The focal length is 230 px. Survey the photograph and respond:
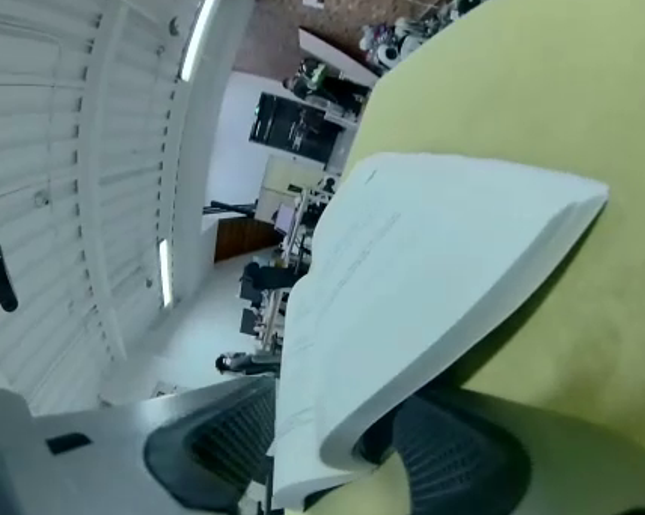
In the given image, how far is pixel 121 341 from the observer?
96.26 inches

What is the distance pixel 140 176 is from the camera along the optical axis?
8.278 feet

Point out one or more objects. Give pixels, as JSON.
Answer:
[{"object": "book", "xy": [431, 270]}]

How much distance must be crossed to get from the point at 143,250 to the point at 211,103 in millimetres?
2545

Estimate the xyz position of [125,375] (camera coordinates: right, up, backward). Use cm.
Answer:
(-287.9, -166.4, -247.9)

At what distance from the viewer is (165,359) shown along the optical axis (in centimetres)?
297.1

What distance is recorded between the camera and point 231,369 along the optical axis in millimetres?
2205

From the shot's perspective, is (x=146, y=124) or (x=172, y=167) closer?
(x=146, y=124)

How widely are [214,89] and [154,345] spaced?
13.696 feet

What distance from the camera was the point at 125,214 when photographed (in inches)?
95.53

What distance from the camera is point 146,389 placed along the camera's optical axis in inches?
97.35

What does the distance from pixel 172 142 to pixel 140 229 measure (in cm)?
136.4

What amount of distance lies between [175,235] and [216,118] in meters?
2.15

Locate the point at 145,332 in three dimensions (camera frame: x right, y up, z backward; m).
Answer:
(-3.001, -1.214, -3.196)

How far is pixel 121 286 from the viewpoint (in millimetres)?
2587

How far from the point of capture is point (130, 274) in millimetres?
2801
